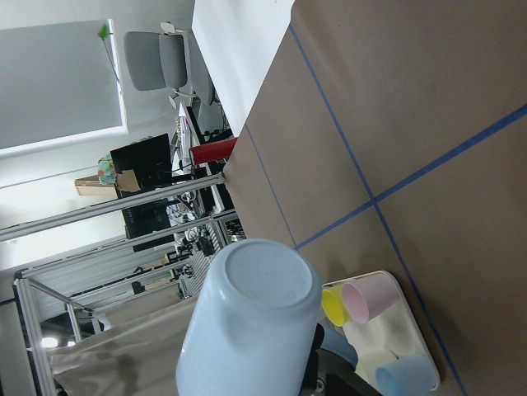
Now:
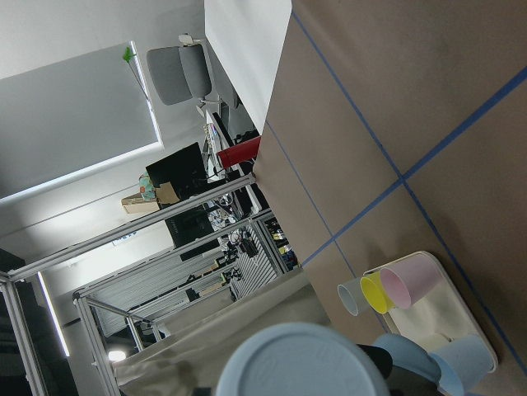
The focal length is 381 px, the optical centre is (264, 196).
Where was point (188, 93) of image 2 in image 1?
[163, 82]
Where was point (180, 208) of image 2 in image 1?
[143, 199]
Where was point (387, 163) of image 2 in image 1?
[361, 184]
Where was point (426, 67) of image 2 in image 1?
[412, 101]
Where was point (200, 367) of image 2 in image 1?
[142, 362]
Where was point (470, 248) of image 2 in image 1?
[429, 274]
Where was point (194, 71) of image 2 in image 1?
[172, 61]
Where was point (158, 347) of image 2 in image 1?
[100, 338]
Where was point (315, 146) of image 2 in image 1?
[292, 157]
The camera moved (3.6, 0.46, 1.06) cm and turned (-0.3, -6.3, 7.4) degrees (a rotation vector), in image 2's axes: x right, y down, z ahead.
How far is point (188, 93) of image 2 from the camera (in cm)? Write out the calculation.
In image 1: (163, 82)
Lens distortion: small
With the camera's turn undone = (163, 82) rotated by (0.3, 6.3, -7.4) degrees = (193, 94)
Disparity in x = 193 - 188 = 5 px, too small to triangulate
Depth by eye ≈ 308.0 cm
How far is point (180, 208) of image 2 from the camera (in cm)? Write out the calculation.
In image 1: (143, 199)
Lens distortion: small
With the camera's turn undone = (143, 199) rotated by (0.3, 6.3, -7.4) degrees = (189, 209)
Disparity in x = 189 - 180 = 9 px, too small to triangulate
Depth by eye ≈ 140.7 cm
